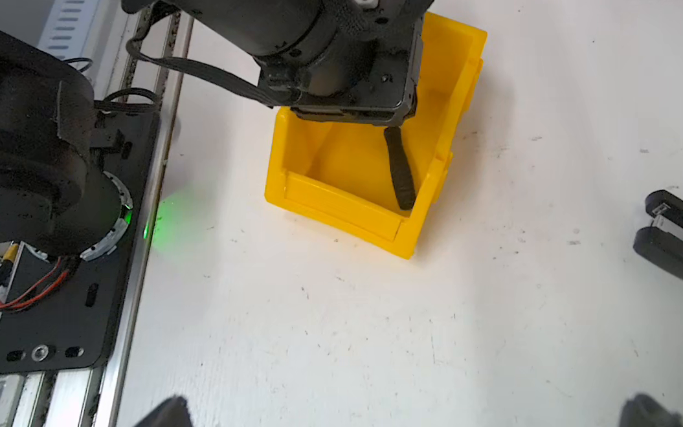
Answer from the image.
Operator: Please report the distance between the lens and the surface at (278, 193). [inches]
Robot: It's roughly 13.3 in from the lens.
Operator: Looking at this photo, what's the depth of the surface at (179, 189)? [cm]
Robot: The depth is 38.5 cm.
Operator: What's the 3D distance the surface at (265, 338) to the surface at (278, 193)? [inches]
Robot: My estimate is 3.9 in.
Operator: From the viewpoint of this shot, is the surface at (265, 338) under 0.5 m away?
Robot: yes
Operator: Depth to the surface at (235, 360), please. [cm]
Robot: 33.2 cm.
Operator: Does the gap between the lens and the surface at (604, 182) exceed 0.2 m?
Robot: yes
